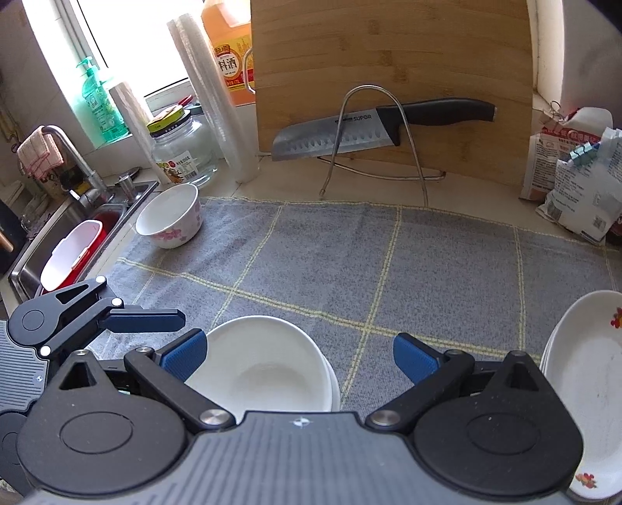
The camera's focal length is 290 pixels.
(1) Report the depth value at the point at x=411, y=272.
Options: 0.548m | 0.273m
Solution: 0.273m
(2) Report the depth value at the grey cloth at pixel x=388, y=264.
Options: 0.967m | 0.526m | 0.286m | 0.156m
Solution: 0.286m
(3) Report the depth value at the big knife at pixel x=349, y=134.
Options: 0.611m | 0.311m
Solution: 0.311m
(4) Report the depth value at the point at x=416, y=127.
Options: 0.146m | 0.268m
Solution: 0.268m
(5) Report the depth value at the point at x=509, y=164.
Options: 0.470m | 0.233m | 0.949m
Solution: 0.233m
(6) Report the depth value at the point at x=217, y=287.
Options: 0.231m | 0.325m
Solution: 0.325m
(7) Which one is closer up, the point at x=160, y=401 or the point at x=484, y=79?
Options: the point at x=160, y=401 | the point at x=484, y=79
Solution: the point at x=160, y=401
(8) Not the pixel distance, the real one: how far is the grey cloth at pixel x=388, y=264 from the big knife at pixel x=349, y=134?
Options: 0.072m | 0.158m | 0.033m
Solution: 0.158m
